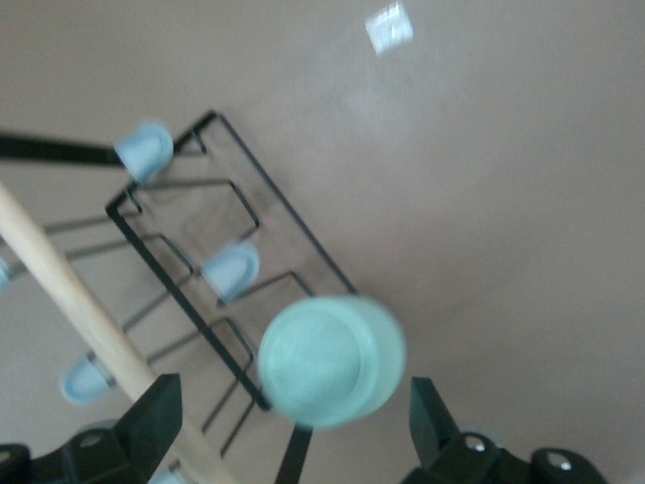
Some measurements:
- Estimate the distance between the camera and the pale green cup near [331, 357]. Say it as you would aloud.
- Eight inches
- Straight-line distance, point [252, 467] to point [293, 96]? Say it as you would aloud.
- Thirteen inches
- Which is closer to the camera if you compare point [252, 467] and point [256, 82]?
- Point [256, 82]
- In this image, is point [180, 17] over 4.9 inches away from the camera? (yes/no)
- Yes
